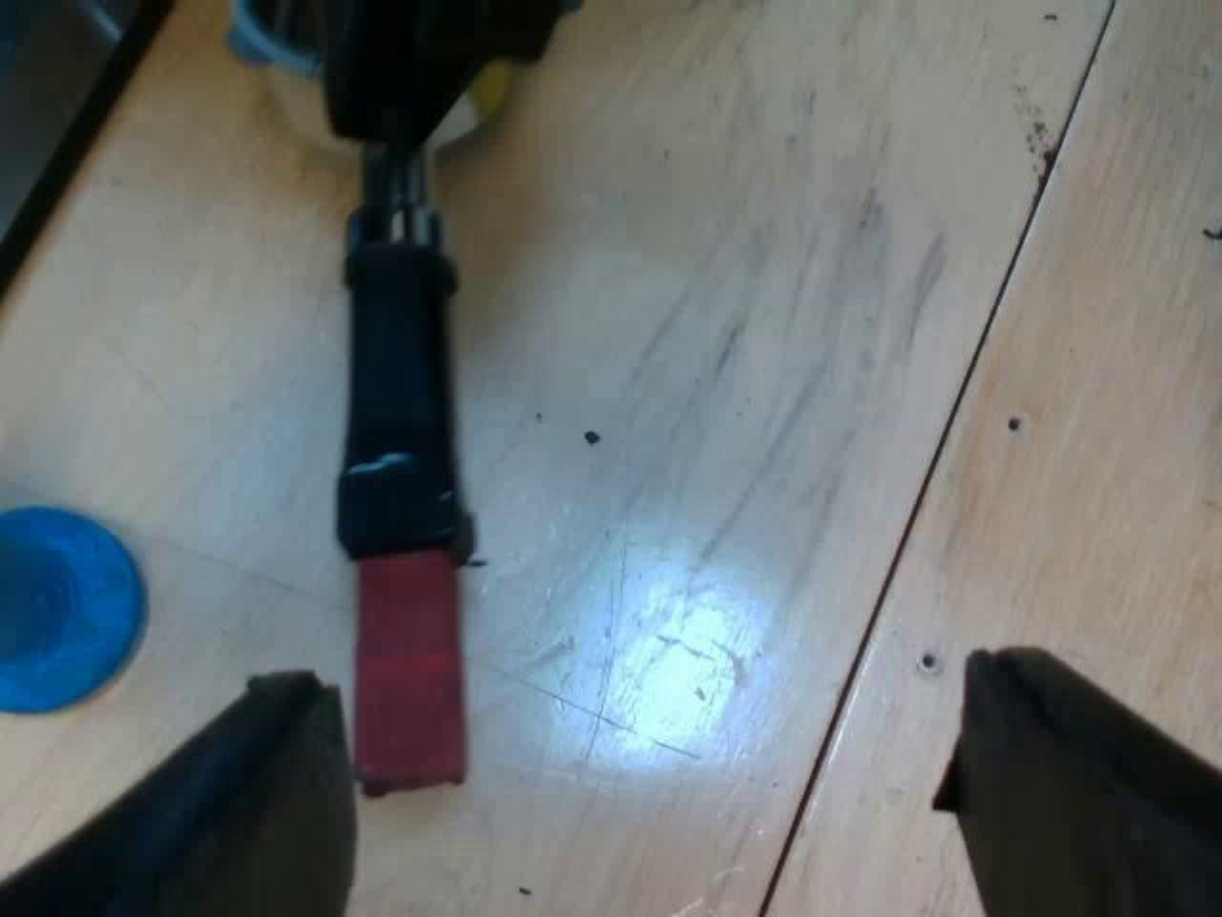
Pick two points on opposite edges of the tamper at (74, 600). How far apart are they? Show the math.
Real span ≈ 4.7 cm
Edge pixels: (74, 512), (74, 703)
Span in the image = 703 - 512 = 191 px
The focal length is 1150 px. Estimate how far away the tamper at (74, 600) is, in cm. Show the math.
Distance from the camera = focal length · real span / span in the image = 1150 · 4.7 / 191 = 28.3 cm
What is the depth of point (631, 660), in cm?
29.8
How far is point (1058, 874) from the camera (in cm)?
9.7
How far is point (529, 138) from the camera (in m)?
0.33
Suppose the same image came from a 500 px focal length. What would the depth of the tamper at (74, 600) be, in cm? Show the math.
Distance from the camera = focal length · real span / span in the image = 500 · 4.7 / 191 = 12.3 cm
